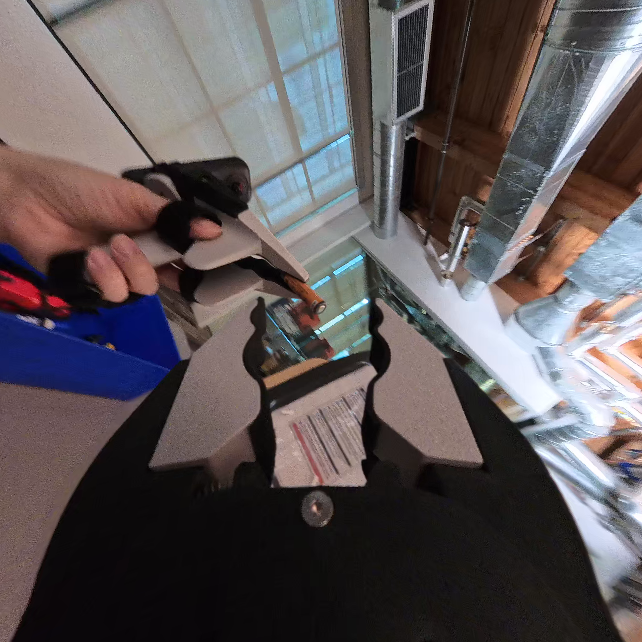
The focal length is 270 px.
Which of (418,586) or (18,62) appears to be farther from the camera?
(18,62)

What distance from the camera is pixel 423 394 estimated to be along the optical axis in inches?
3.07

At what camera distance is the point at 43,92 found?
69.25 inches

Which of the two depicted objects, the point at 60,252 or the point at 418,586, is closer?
the point at 418,586

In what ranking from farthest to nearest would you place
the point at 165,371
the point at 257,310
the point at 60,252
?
the point at 165,371, the point at 60,252, the point at 257,310

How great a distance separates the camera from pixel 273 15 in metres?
2.121

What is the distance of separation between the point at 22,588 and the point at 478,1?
3.400 m

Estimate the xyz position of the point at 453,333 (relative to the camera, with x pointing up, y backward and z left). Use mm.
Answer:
(-139, -2912, -1433)

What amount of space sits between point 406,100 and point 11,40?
2.567m

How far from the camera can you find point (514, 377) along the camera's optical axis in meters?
2.557

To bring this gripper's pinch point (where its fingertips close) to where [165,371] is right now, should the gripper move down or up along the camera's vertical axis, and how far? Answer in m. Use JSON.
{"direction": "down", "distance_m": 0.094}

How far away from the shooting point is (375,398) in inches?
3.04

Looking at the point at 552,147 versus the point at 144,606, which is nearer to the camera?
the point at 144,606

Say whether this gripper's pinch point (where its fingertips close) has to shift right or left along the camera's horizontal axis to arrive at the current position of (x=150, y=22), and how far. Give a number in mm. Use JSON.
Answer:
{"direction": "left", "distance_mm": 1158}

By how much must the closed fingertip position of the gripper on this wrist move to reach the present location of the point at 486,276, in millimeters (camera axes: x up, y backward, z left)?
(396, -2335, -1529)

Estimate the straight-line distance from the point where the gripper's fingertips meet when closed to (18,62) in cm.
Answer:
282.1

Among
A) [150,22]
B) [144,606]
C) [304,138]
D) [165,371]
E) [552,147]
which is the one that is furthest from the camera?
[304,138]

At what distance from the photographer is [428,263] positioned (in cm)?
333.6

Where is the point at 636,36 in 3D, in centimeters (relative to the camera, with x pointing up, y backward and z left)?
(111.4, -105.5, -123.4)

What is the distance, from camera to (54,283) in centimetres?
16.5

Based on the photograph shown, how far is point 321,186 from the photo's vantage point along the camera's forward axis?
346.6 cm

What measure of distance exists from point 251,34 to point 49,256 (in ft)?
9.830

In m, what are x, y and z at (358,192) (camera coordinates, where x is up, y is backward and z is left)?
(1.783, -3.736, -0.522)

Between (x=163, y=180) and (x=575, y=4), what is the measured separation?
189.7cm

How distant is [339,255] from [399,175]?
4.431 feet

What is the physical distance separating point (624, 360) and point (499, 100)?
231.6 cm

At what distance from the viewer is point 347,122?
119.73 inches
